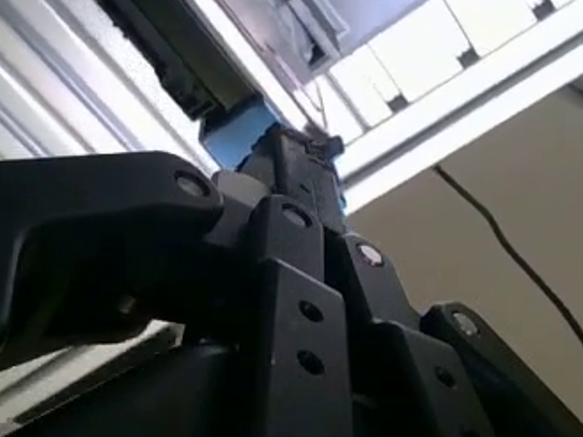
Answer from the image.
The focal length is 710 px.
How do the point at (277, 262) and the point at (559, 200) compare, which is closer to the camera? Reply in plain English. For the point at (277, 262) versus the point at (559, 200), closer to the camera is the point at (277, 262).
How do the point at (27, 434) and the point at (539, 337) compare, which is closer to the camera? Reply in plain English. For the point at (27, 434) versus the point at (539, 337), closer to the camera is the point at (27, 434).
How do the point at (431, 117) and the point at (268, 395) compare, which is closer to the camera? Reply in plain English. For the point at (431, 117) versus the point at (268, 395), closer to the camera is the point at (268, 395).
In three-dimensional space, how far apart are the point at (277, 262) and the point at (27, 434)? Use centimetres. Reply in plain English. A string stretched from the point at (277, 262) to the point at (27, 434) would measure 4.3cm.
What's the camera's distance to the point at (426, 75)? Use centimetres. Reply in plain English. From where the picture was taken, the point at (426, 75) is about 34.6cm away.
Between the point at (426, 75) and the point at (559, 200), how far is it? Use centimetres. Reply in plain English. Measured in 3D, the distance from the point at (559, 200) to the point at (426, 75) is 78.6cm.
